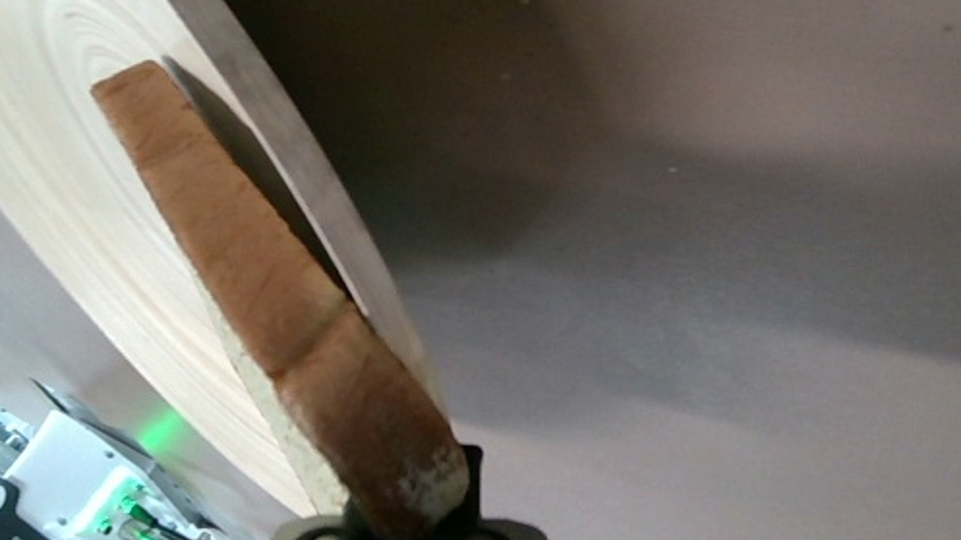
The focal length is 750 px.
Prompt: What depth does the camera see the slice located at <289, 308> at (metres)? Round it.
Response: 0.13 metres

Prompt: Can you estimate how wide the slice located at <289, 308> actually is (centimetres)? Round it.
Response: 2 centimetres

